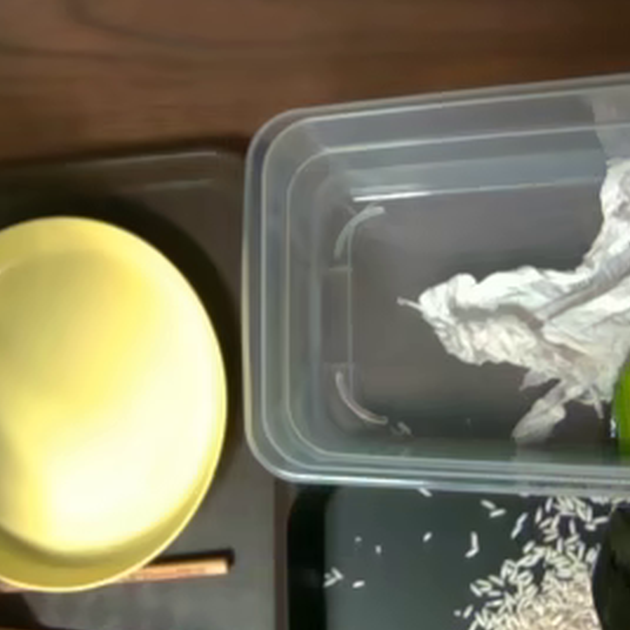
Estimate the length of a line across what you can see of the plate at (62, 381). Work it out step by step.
Real span ≈ 18.5 cm
Edge pixels: (61, 219), (61, 588)
Span in the image = 588 - 219 = 369 px
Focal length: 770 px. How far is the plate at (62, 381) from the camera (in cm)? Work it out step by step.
Distance from the camera = focal length · real span / span in the image = 770 · 18.5 / 369 = 38.6 cm
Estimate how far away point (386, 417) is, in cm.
34.9
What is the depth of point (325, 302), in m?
0.359
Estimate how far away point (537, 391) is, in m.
0.327
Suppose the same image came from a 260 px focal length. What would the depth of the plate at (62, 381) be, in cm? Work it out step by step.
Distance from the camera = focal length · real span / span in the image = 260 · 18.5 / 369 = 13.0 cm
